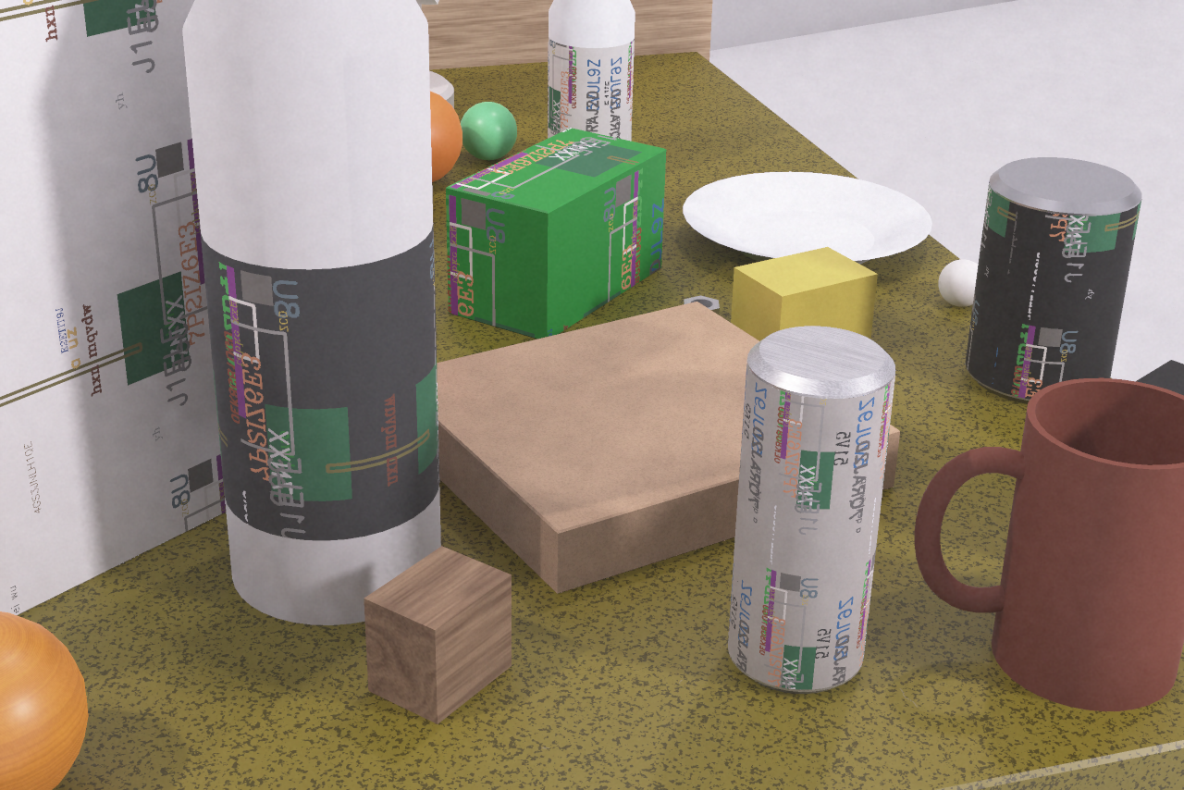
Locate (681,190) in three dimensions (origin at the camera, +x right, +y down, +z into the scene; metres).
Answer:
(0.059, -0.136, 1.143)

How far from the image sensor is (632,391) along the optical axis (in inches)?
31.95

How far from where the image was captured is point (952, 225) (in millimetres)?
3468

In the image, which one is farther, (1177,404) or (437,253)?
(437,253)

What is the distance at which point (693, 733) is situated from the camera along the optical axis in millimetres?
634

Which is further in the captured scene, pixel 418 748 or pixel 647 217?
pixel 647 217

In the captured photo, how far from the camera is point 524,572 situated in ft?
2.388

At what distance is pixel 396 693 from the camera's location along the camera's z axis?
64.3 centimetres

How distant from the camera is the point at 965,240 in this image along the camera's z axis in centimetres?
339.8

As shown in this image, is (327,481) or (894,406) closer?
(327,481)

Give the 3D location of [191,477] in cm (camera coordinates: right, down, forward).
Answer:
(-17.3, 3.6, 74.2)

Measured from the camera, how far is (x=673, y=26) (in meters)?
1.423

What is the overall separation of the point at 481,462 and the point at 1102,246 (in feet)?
1.058

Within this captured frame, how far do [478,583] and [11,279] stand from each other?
20.8cm

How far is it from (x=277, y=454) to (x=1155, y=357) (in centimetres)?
252.4

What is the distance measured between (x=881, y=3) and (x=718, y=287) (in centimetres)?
403.1

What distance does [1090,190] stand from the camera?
0.840 m
